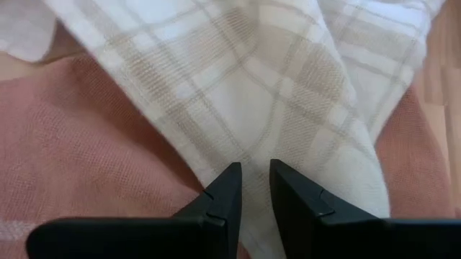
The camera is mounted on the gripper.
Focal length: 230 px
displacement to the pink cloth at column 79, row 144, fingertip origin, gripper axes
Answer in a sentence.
I'd say 8 cm left, 1 cm up and 0 cm back.

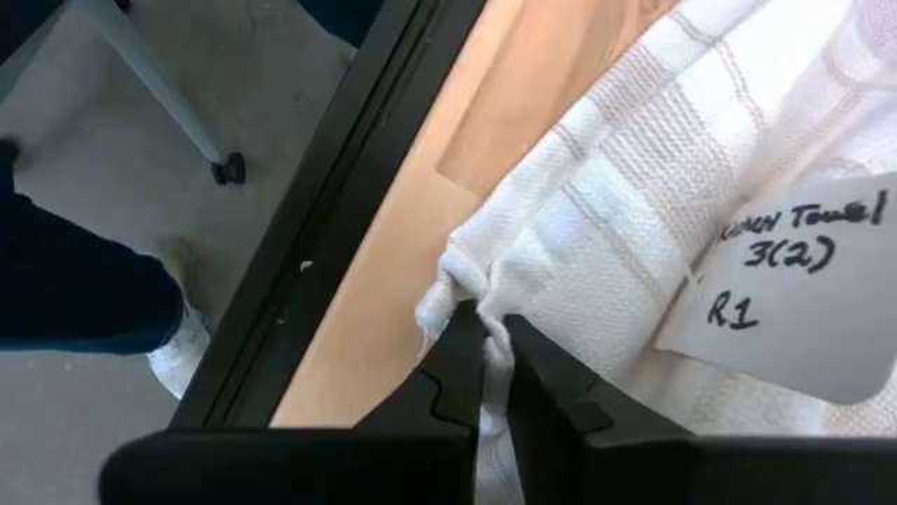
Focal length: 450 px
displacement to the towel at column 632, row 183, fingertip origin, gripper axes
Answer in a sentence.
I'd say 3 cm right, 3 cm up and 1 cm forward.

